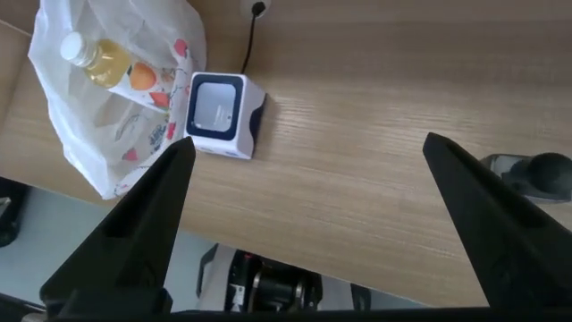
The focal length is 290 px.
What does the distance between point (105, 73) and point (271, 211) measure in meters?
0.291

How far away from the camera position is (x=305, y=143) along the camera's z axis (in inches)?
16.81

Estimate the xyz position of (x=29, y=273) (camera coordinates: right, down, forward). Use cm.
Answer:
(-141.3, 62.5, 160.7)

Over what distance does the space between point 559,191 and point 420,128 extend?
0.181 metres

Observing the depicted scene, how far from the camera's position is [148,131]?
52.5cm

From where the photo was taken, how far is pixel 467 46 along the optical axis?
380 mm

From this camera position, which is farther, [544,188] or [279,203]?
[279,203]

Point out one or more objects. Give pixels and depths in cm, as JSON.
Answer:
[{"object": "white cap", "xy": [73, 47], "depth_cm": 35.2}, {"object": "black knob", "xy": [530, 172], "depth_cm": 22.1}, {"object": "white plastic shopping bag", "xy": [89, 142], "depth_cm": 44.8}, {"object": "white barcode scanner", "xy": [219, 113], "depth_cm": 41.1}]

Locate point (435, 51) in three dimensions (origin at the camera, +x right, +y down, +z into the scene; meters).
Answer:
(0.203, -0.147, 0.392)

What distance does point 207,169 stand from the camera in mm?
472

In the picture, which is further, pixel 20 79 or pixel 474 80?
pixel 20 79

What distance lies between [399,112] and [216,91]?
254mm

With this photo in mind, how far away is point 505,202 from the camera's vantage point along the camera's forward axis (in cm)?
8.5

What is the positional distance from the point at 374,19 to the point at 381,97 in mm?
123

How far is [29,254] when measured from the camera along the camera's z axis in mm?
1637

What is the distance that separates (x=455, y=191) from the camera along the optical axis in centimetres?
10.1

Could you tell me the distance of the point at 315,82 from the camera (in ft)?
1.438

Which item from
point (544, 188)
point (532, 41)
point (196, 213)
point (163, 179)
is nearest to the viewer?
point (163, 179)
